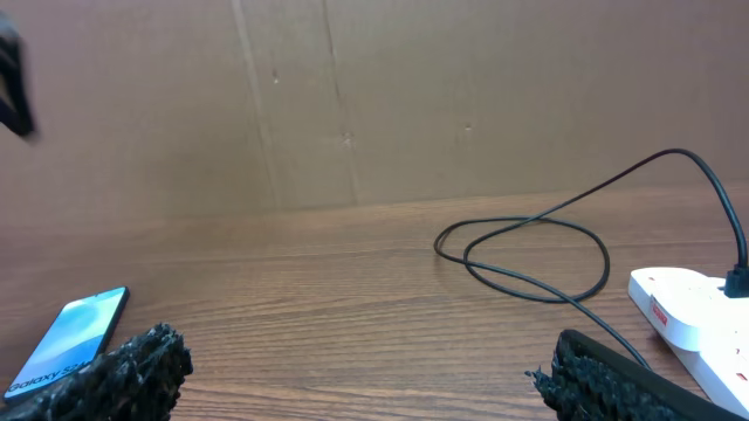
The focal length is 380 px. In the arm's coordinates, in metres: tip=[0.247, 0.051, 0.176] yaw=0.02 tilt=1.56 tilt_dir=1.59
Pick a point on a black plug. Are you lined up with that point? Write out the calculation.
Black plug: at (737, 278)
Where the gripper would land if lowered vertically: below the picture
Gap right in the picture ≈ 0.245 m
Gap up in the picture ≈ 0.151 m
Picture right, in the arm's axes = (cos(yaw), sin(yaw)) = (cos(0.02), sin(0.02)) = (1.000, 0.020)
Picture up, in the arm's axes = (-sin(yaw), cos(yaw)) = (-0.020, 1.000)
Move = gap right * picture right + gap up * picture up = 0.245 * (1.000, 0.020) + 0.151 * (-0.020, 1.000) = (0.242, 0.156) m
New position = tip + move = (0.247, 0.051) + (0.242, 0.156) = (0.489, 0.207) m
Length of the move = sqrt(0.242^2 + 0.156^2) = 0.288 m
Lined up (within 0.02 m)? 0.288 >= 0.02, so no
